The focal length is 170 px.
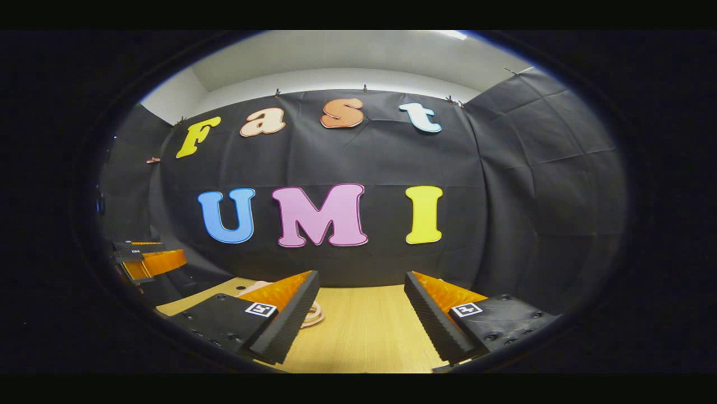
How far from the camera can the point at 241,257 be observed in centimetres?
63.1

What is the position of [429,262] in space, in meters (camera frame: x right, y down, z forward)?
(0.325, 0.245, 0.699)

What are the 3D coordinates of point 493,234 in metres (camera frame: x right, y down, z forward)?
(0.712, 0.116, 0.667)

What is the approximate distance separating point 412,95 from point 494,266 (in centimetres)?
112.0

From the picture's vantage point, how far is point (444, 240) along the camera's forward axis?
2.264 ft

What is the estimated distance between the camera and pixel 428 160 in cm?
64.7

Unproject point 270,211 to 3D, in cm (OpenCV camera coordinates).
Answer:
(-35.9, -1.9, 62.0)

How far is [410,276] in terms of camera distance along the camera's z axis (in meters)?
0.13

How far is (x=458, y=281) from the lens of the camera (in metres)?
0.73

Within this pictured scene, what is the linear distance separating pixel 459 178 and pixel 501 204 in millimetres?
312

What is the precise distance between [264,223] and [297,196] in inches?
7.68

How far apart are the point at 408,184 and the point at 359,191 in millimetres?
199

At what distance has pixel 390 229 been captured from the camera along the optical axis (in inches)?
25.98

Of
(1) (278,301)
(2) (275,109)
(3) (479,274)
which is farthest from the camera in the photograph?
(3) (479,274)

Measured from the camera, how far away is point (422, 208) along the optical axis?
659 millimetres

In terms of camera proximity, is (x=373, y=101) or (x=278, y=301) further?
(x=373, y=101)

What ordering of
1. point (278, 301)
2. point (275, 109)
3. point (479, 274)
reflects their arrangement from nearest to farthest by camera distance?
point (278, 301) < point (275, 109) < point (479, 274)

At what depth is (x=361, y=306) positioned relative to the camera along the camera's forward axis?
1.811ft

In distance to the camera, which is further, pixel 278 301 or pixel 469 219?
pixel 469 219

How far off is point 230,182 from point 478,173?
1.23 m

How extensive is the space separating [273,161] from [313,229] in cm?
36.7

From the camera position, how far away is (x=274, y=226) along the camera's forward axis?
0.63 meters
